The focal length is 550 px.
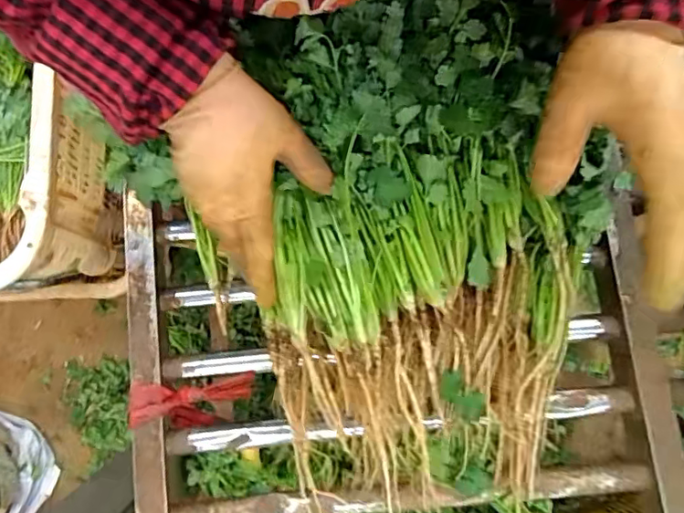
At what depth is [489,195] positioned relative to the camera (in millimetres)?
411

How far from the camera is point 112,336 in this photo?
1.253 meters

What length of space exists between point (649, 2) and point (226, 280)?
0.335 m

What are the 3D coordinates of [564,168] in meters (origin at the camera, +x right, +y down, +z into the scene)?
(0.121, -0.051, 0.314)

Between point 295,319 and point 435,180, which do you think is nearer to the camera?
point 295,319

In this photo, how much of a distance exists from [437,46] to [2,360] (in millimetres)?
1290

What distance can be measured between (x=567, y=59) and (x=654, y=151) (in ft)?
0.214

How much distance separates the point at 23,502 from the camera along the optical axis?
116.8 centimetres

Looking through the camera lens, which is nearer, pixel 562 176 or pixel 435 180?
pixel 562 176

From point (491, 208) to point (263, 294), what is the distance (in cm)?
17.9

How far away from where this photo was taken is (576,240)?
0.432m

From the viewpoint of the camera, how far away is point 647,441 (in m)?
0.479

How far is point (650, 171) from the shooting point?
0.967 ft

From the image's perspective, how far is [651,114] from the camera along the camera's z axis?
0.957 feet

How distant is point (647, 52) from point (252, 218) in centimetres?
24.0

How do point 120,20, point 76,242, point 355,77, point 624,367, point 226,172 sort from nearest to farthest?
point 120,20 → point 226,172 → point 355,77 → point 624,367 → point 76,242

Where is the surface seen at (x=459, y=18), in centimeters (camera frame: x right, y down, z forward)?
(8.1, -16.6, 37.5)

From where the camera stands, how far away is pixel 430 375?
0.418 m

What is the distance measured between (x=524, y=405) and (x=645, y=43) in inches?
10.81

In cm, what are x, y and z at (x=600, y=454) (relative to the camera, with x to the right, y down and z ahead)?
(52.6, 39.8, 125.3)

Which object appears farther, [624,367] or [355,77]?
[624,367]

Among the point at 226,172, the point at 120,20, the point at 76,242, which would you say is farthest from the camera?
the point at 76,242

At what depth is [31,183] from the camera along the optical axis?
55.0 centimetres
